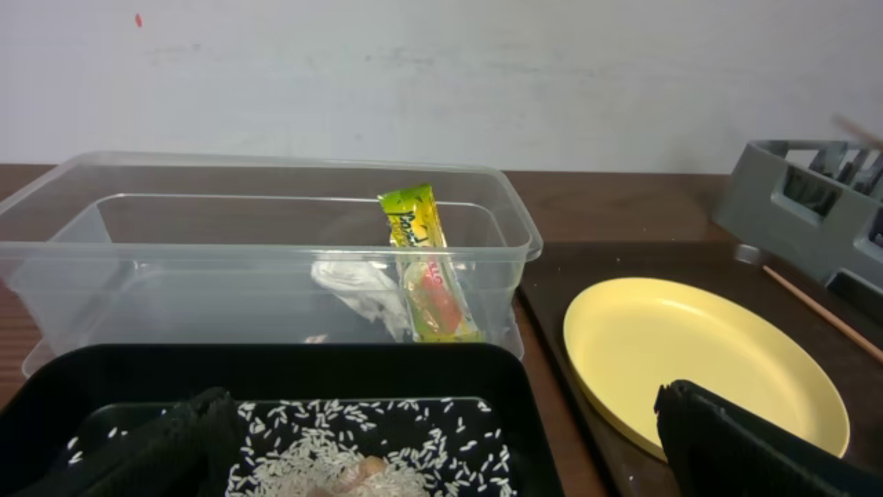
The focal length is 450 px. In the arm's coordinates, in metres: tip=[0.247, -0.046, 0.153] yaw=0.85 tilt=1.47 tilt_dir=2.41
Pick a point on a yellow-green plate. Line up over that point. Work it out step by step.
Yellow-green plate: at (654, 332)
Spot straight below the gripper: below the picture
Offset right in the picture: about 0.189 m
Offset up in the picture: about 0.212 m
Picture right, in the arm's axes = (cos(yaw), sin(yaw)) = (cos(0.85), sin(0.85)) = (0.660, 0.751)
Picture up, in the arm's axes = (-sin(yaw), cos(yaw)) = (-0.751, 0.660)
Move = offset right * picture right + offset up * picture up = 0.189 * (0.660, 0.751) + 0.212 * (-0.751, 0.660) = (-0.034, 0.282) m
Goal = tip + move = (0.247, -0.046) + (-0.034, 0.282) = (0.213, 0.236) m
Length of the move = sqrt((-0.034)^2 + 0.282^2) = 0.284 m
Lined up already (within 0.02 m)? 0.284 >= 0.02, so no
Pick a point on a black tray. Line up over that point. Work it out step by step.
Black tray: at (105, 387)
Spot straight below the gripper: below the picture
Offset right in the picture: about -0.180 m
Offset up in the picture: about 0.113 m
Picture right, in the arm's axes = (cos(yaw), sin(yaw)) = (cos(0.85), sin(0.85)) = (0.660, 0.751)
Picture up, in the arm's axes = (-sin(yaw), cos(yaw)) = (-0.751, 0.660)
Move = offset right * picture right + offset up * picture up = -0.180 * (0.660, 0.751) + 0.113 * (-0.751, 0.660) = (-0.204, -0.061) m
Goal = tip + move = (0.247, -0.046) + (-0.204, -0.061) = (0.043, -0.107) m
Length of the move = sqrt((-0.204)^2 + (-0.061)^2) = 0.213 m
Lined up already (within 0.02 m)? 0.213 >= 0.02, so no
